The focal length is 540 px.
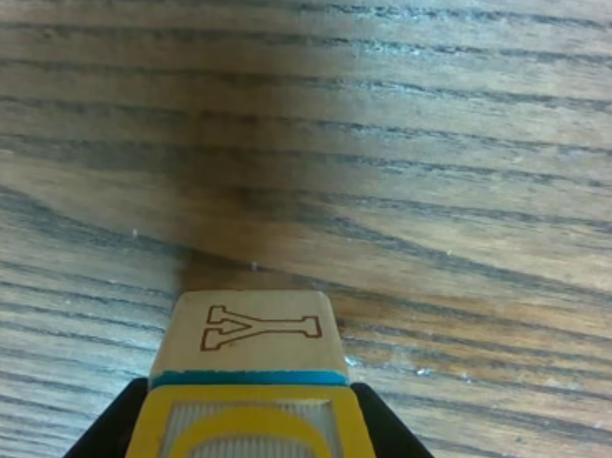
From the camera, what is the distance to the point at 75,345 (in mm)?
110

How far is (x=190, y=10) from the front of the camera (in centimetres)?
9.3

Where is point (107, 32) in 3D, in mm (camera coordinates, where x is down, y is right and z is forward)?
(-35, -36, 93)

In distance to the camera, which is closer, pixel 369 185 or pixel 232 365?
pixel 232 365

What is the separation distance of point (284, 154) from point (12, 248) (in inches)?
2.24

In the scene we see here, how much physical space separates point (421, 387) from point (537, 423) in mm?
28

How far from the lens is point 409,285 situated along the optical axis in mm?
111

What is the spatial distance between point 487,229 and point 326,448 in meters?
0.058

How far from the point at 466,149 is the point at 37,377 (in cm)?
9.9

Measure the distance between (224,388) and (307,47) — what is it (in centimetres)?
6.0

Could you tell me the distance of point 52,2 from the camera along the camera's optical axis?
0.299ft

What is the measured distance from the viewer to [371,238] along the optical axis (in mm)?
108

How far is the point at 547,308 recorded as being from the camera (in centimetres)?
11.4

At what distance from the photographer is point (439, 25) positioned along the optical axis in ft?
0.319

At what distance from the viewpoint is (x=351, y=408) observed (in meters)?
0.076

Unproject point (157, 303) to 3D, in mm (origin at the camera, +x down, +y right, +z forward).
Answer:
(15, -30, 108)

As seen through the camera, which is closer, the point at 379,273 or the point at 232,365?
the point at 232,365

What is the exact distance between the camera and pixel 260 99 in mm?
99

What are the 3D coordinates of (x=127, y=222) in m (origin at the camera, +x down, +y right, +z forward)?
(-0.001, -0.035, 0.103)
